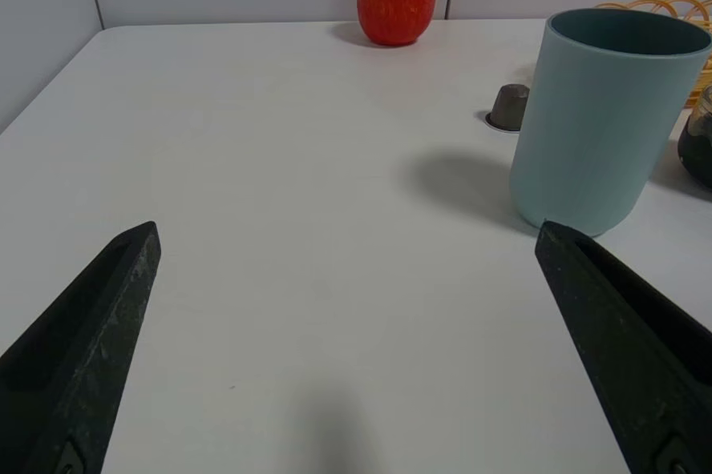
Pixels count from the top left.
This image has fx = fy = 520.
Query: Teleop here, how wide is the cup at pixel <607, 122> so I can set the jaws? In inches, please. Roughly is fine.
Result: The cup at pixel <607, 122>: about 3 inches.
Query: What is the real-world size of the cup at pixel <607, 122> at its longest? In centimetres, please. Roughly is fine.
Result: Best guess, 12 centimetres.
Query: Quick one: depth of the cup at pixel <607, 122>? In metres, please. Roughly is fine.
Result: 0.23 metres or so.
